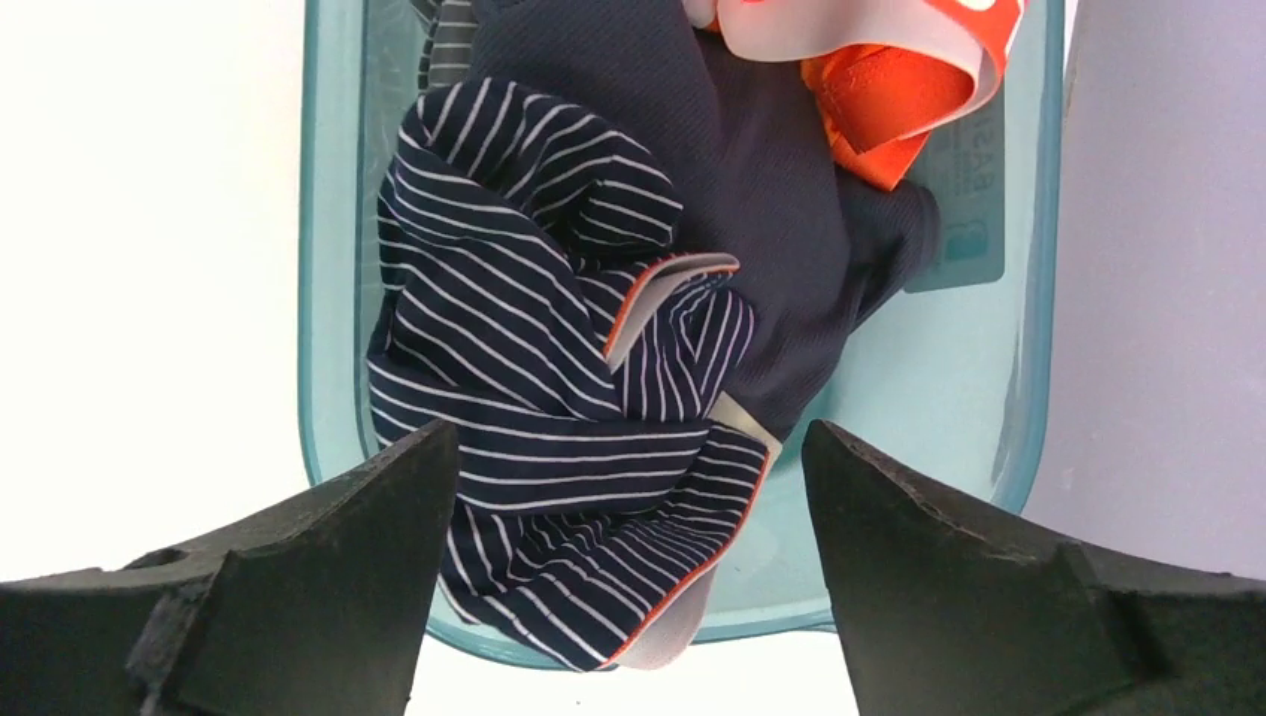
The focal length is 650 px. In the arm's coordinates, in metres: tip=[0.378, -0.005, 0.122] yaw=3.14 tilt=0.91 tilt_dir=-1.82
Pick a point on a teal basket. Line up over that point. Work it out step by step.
Teal basket: pixel (933, 391)
Spot straight below the gripper: (594, 415)
Offset right in the picture ≈ 0.169 m
Offset up in the picture ≈ -0.001 m
Picture right, in the arm's axes = (cos(yaw), sin(yaw)) = (cos(3.14), sin(3.14)) = (-1.000, 0.002)
Picture up, in the arm's axes = (-sin(yaw), cos(yaw)) = (-0.002, -1.000)
Move = offset right × picture right + offset up × picture up = 0.169 × (-1.000, 0.002) + (-0.001) × (-0.002, -1.000) = (-0.169, 0.001) m
Target = tip + move = (0.378, -0.005) + (-0.169, 0.001) = (0.209, -0.004) m
Length of the move = √((-0.169)² + 0.001²) = 0.169 m
Lined up already (within 0.02 m)? 0.169 ≥ 0.02, so no
